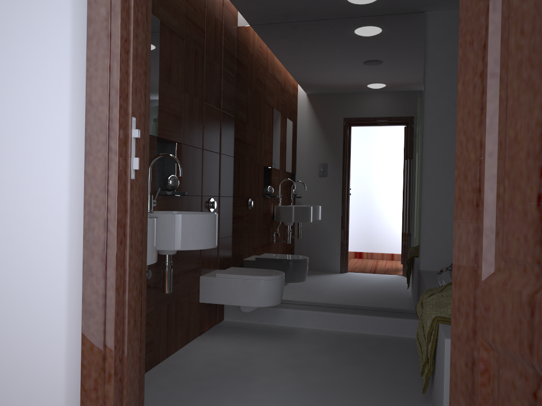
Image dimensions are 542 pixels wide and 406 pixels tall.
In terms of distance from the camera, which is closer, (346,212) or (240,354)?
(240,354)

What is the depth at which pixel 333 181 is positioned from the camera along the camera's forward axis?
3.56 meters

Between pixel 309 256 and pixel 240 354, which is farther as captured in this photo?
pixel 309 256

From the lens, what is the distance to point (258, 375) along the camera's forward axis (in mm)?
2515

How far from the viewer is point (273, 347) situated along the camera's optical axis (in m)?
2.99

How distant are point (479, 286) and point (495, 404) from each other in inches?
7.0

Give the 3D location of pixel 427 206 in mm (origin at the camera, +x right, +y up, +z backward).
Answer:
(1139, -29, -3407)

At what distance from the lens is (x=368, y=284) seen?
3.50 metres

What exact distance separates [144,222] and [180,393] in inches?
55.5

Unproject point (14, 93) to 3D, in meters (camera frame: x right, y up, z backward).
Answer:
(-0.62, 0.26, -1.13)

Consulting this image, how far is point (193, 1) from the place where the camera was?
297cm

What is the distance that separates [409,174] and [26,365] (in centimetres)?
286

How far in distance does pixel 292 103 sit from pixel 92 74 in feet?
8.94

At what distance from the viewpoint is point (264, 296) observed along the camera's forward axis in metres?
3.07

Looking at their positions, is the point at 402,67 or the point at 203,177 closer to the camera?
the point at 203,177

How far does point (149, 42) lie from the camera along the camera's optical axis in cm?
116

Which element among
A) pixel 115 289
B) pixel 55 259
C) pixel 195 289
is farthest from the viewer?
pixel 195 289

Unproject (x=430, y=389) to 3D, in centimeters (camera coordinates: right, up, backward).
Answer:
(78, -91, -229)

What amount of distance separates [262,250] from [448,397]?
2146 millimetres

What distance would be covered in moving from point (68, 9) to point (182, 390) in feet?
5.98

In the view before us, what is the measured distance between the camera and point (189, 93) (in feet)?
9.65

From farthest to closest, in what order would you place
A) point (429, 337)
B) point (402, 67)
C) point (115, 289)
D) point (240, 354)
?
point (402, 67), point (240, 354), point (429, 337), point (115, 289)

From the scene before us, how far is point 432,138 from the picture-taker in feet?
11.1
